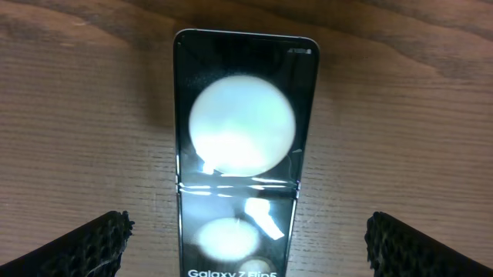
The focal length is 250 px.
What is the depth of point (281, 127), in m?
0.13
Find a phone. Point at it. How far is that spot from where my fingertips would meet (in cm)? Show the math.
Where the fingertips would meet: pixel (245, 227), depth ≈ 9.5 cm
Phone: pixel (245, 73), depth ≈ 12.1 cm
Ahead = object depth - fingertip depth = 12.1 - 9.5 = 2.6 cm
Right of the fingertips ≈ -0.1 cm
Down from the fingertips ≈ -6.5 cm
Total distance = √(ahead² + right² + down²) = √(2.6² + (-0.1)² + (-6.5)²) = 7.0 cm
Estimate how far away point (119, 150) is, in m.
0.14
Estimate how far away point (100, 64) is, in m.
0.13
